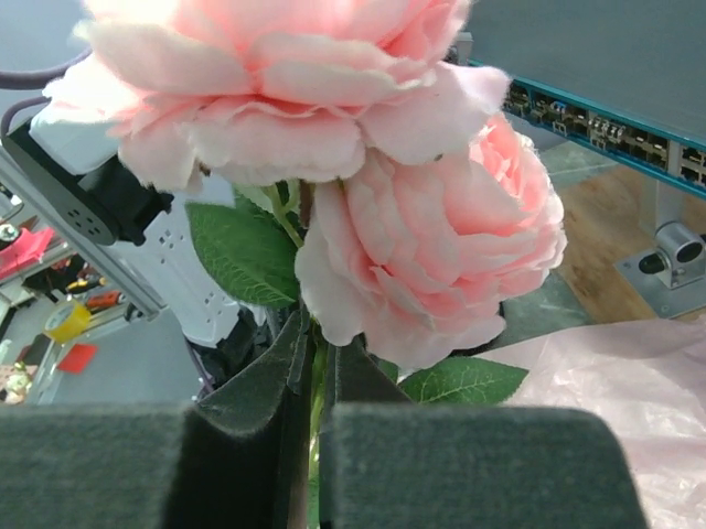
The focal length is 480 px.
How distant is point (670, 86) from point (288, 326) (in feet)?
1.103

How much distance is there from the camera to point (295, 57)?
0.080 meters

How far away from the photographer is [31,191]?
30.16 inches

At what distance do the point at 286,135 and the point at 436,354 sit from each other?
0.198ft

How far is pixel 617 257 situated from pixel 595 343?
15.5 cm

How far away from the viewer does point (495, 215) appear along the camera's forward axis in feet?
0.324

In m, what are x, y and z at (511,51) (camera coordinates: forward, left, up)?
(0.449, -0.148, 0.200)

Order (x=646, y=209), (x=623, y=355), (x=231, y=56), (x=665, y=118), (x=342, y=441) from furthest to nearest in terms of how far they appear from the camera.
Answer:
(x=646, y=209)
(x=623, y=355)
(x=665, y=118)
(x=231, y=56)
(x=342, y=441)

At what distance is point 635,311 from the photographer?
558mm

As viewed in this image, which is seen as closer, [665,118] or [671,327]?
[665,118]

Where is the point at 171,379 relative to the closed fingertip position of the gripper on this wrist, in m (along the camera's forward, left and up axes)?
(0.658, 0.301, -0.178)

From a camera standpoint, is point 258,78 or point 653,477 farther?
point 653,477

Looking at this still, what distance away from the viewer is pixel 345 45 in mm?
80

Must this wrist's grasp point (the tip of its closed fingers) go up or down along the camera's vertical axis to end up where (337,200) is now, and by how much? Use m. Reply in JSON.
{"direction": "up", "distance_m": 0.032}

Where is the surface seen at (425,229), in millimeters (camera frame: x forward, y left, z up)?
(97, -15, 7)

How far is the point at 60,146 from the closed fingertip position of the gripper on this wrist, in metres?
0.331

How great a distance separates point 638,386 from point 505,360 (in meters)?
0.133

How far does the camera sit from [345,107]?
86 mm

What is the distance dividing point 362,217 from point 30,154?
15.16 inches

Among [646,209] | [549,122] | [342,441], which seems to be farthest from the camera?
[646,209]

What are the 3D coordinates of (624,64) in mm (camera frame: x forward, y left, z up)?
(365, -207, 152)

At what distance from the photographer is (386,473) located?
1.20 inches

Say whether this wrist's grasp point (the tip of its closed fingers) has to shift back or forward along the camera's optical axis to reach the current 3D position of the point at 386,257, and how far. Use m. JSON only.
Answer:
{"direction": "back", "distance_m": 0.048}

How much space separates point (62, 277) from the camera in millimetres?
1322

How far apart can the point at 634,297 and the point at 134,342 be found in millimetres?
851

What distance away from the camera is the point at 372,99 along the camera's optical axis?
84mm

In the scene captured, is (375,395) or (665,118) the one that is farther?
(665,118)
